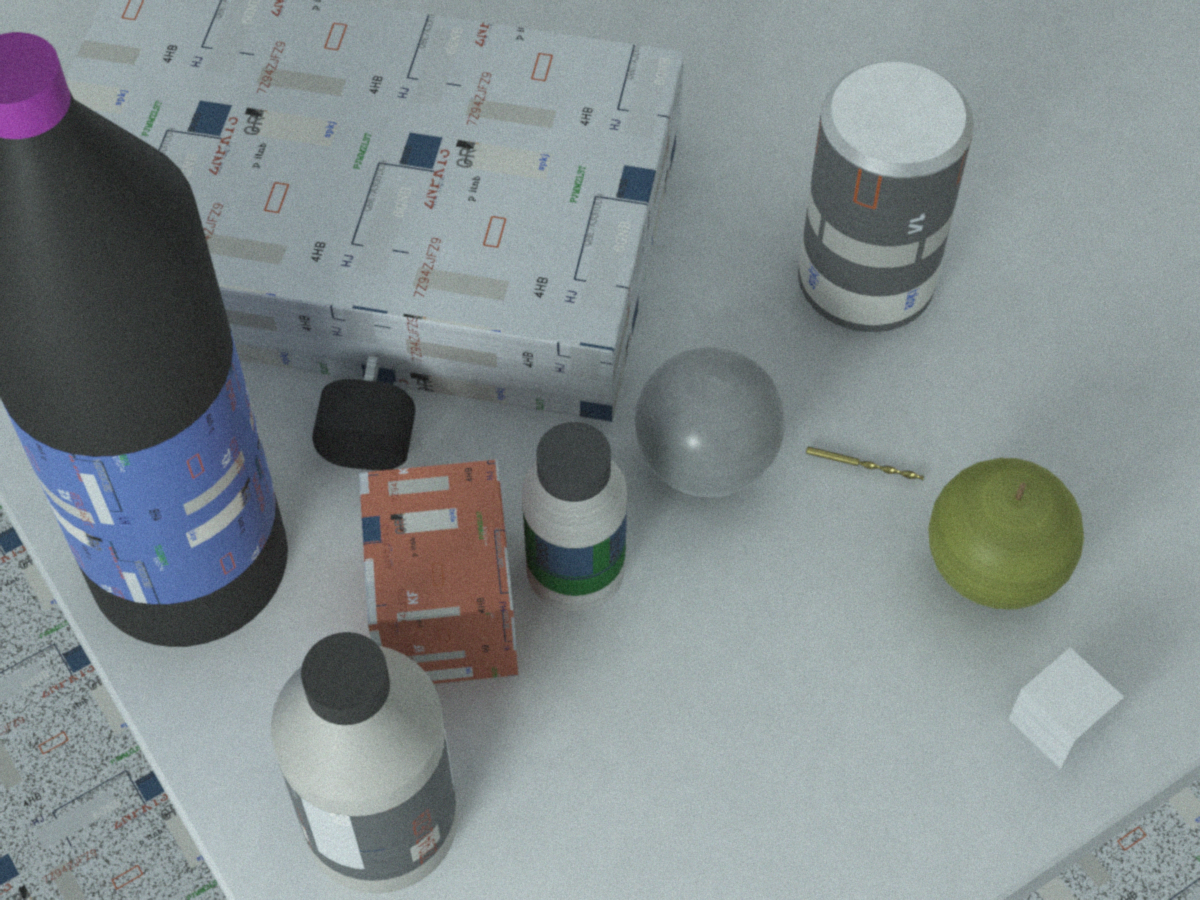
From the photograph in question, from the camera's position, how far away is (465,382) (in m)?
0.900

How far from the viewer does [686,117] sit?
1004mm

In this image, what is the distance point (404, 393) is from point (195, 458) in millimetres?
157

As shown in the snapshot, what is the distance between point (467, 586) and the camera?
0.789 meters

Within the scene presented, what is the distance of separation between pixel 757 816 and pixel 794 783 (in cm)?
2.1

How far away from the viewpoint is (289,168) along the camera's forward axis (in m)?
0.911

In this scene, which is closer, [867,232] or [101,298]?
[101,298]

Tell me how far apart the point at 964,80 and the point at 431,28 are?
279mm

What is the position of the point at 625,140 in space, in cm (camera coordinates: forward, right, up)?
(92.1, 1.2, 14.6)

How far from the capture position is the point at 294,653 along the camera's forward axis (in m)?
0.841

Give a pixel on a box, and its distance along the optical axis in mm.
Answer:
(406,185), 906 mm

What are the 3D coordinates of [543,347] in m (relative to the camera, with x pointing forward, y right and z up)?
(0.864, -0.025, 0.045)

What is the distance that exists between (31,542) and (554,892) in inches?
11.19

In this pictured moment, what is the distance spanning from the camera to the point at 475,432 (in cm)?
90.1

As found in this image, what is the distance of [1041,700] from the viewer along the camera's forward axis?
798 mm

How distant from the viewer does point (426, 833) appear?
2.477 ft

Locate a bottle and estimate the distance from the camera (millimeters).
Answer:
(574, 519), 791 millimeters

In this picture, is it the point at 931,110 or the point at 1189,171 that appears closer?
the point at 931,110

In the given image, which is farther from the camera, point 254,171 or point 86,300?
point 254,171
